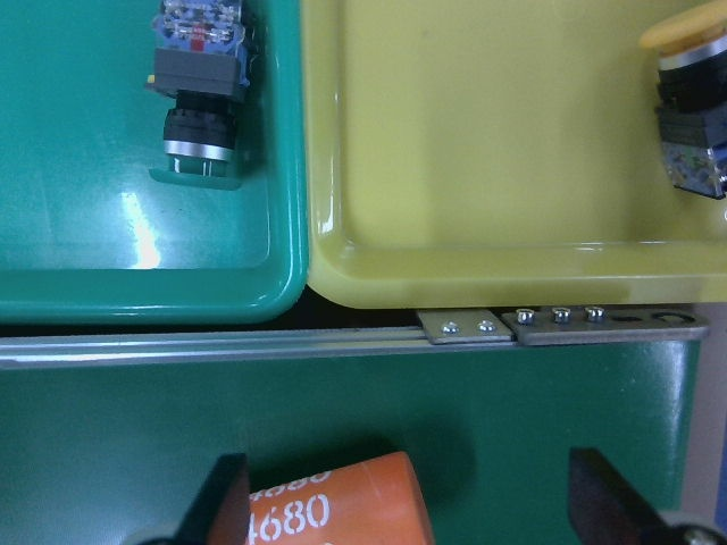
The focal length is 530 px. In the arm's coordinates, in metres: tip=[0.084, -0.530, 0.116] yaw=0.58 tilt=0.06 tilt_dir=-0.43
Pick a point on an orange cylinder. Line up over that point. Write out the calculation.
Orange cylinder: pixel (367, 502)
Spot straight below the gripper: (392, 399)
Gap right in the picture: about -0.011 m
Gap up in the picture: about -0.031 m
Picture right, in the arm's axes = (cos(yaw), sin(yaw)) = (cos(0.58), sin(0.58)) = (0.836, 0.548)
Picture up, in the arm's axes = (-sin(yaw), cos(yaw)) = (-0.548, 0.836)
Move = gap right * picture right + gap up * picture up = -0.011 * (0.836, 0.548) + (-0.031) * (-0.548, 0.836) = (0.008, -0.032) m
New position = tip + move = (0.084, -0.530) + (0.008, -0.032) = (0.092, -0.562) m
Length of the move = sqrt(0.008^2 + (-0.032)^2) = 0.033 m
Lined up to begin with (within 0.02 m)? 0.033 >= 0.02, so no
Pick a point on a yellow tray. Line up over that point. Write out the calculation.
Yellow tray: pixel (485, 170)
Spot straight below the gripper: (392, 399)
Gap right in the picture: about 0.051 m
Gap up in the picture: about 0.089 m
Picture right, in the arm's axes = (cos(yaw), sin(yaw)) = (cos(0.58), sin(0.58)) = (0.836, 0.548)
Picture up, in the arm's axes = (-sin(yaw), cos(yaw)) = (-0.548, 0.836)
Move = gap right * picture right + gap up * picture up = 0.051 * (0.836, 0.548) + 0.089 * (-0.548, 0.836) = (-0.006, 0.102) m
New position = tip + move = (0.084, -0.530) + (-0.006, 0.102) = (0.078, -0.428) m
Length of the move = sqrt((-0.006)^2 + 0.102^2) = 0.102 m
Lined up to begin with (within 0.02 m)? 0.102 >= 0.02, so no
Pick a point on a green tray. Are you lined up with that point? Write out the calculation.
Green tray: pixel (107, 244)
Spot straight below the gripper: (392, 399)
Gap right in the picture: about -0.132 m
Gap up in the picture: about 0.059 m
Picture right, in the arm's axes = (cos(yaw), sin(yaw)) = (cos(0.58), sin(0.58)) = (0.836, 0.548)
Picture up, in the arm's axes = (-sin(yaw), cos(yaw)) = (-0.548, 0.836)
Move = gap right * picture right + gap up * picture up = -0.132 * (0.836, 0.548) + 0.059 * (-0.548, 0.836) = (-0.143, -0.023) m
New position = tip + move = (0.084, -0.530) + (-0.143, -0.023) = (-0.059, -0.553) m
Length of the move = sqrt((-0.143)^2 + (-0.023)^2) = 0.145 m
Lined up (within 0.02 m)? 0.145 >= 0.02, so no
